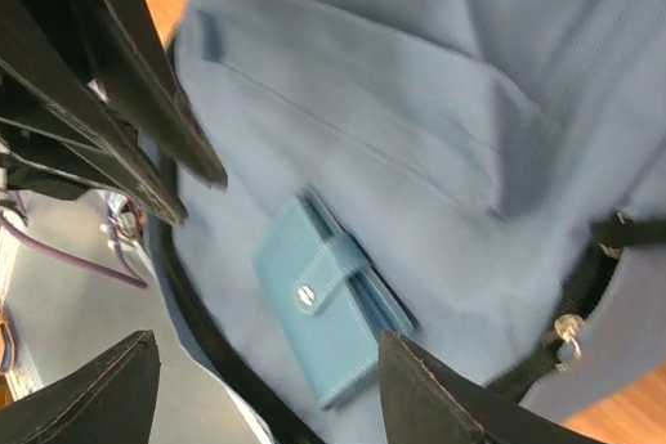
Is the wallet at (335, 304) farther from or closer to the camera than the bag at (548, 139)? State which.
Farther.
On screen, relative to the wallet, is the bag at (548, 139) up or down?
Up.
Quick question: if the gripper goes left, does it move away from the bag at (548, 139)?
Yes.
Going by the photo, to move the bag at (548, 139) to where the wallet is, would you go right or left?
Left.
